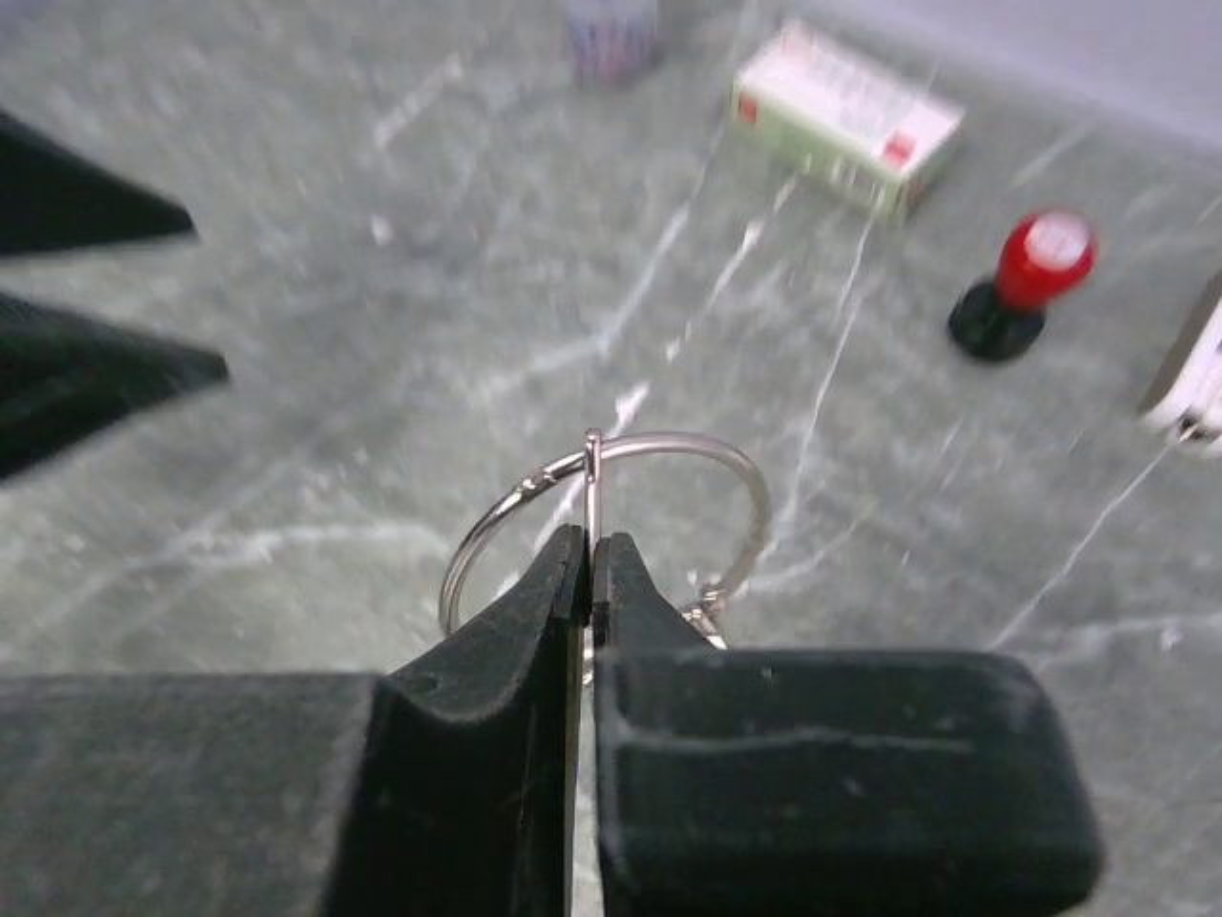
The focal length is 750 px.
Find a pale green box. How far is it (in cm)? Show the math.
Location: (829, 109)
Opposite edges: (744, 67), (939, 173)
Span in pixels = sqrt((939 - 744)**2 + (173 - 67)**2) = 222 px
Physical span ~ 11.9 cm
Depth = focal length * physical span / span in pixels = 750 * 11.9 / 222 = 40.2 cm
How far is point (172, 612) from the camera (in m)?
0.349
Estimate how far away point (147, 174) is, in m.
0.446
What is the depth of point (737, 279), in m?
0.399
